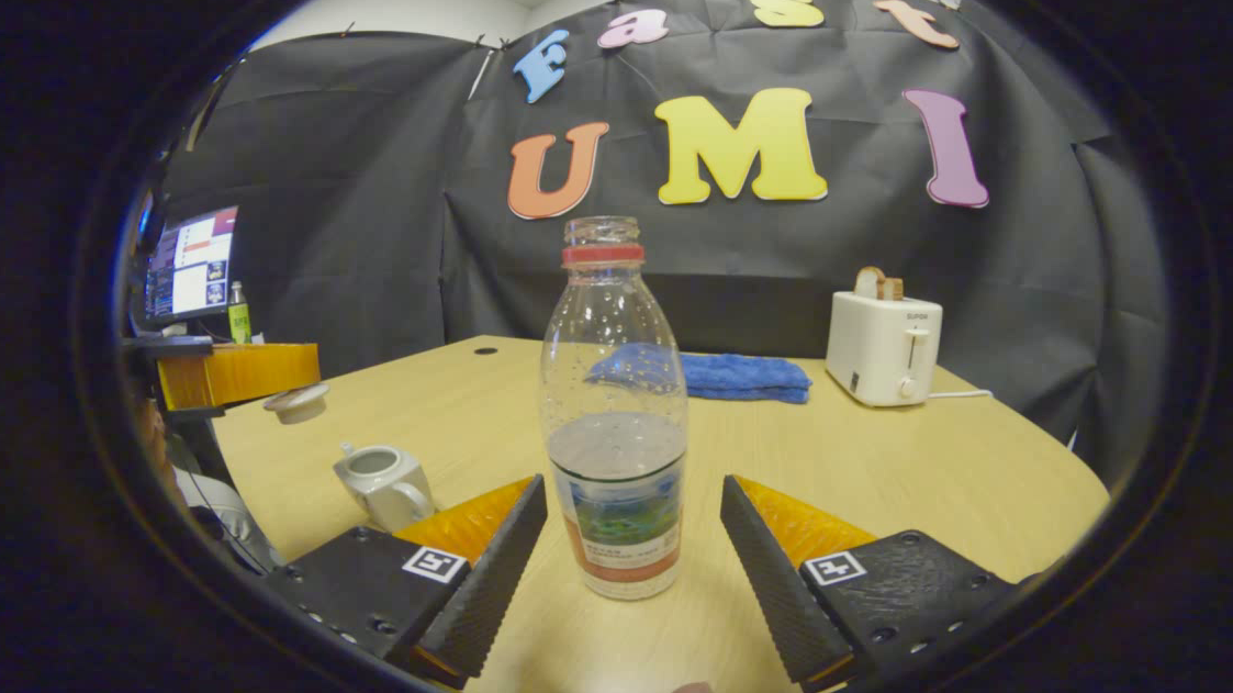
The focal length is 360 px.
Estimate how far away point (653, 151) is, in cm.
65.0
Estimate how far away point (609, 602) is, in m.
0.155
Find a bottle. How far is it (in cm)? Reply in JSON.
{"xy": [611, 365], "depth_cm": 12.0}
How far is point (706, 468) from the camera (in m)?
0.303
